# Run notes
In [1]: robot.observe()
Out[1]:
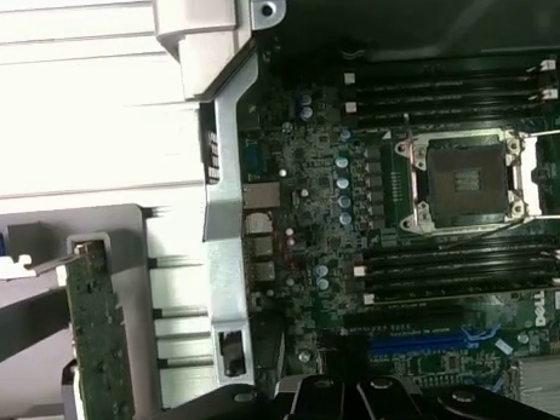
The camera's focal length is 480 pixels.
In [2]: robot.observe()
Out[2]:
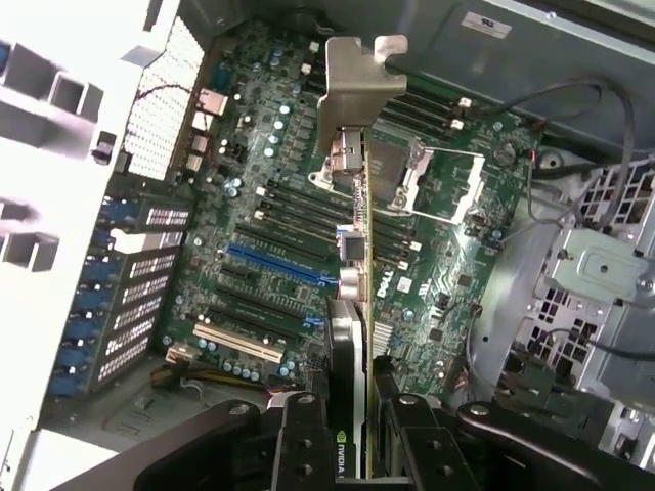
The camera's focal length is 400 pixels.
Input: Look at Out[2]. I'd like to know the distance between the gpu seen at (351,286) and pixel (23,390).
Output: 0.218 m
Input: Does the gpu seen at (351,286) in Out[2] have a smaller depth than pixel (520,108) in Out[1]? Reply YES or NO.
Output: YES
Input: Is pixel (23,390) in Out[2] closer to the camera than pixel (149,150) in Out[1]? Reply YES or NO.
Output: YES
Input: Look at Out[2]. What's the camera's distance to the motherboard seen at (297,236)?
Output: 0.380 m
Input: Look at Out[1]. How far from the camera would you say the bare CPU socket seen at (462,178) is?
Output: 0.343 m
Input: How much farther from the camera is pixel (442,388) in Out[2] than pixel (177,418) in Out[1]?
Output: 0.298 m
